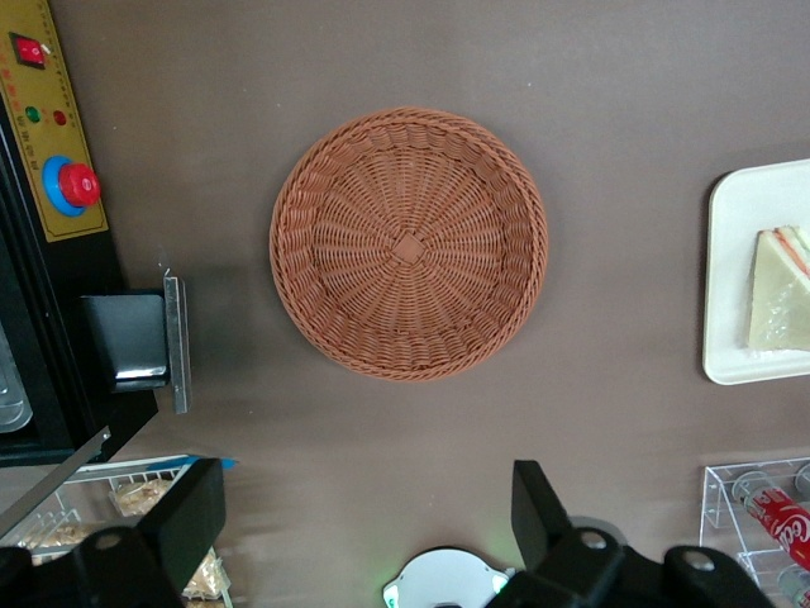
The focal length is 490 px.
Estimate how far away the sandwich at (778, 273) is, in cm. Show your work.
Real size ≈ 14.8 cm
Edge pixels: (778, 227), (778, 350)
Size in the image = 350 − 227 = 123 px
Distance = focal length × real size / size in the image = 490 × 14.8 / 123 = 59.0 cm
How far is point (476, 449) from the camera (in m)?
0.662
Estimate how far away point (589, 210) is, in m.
0.558
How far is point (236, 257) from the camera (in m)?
0.578
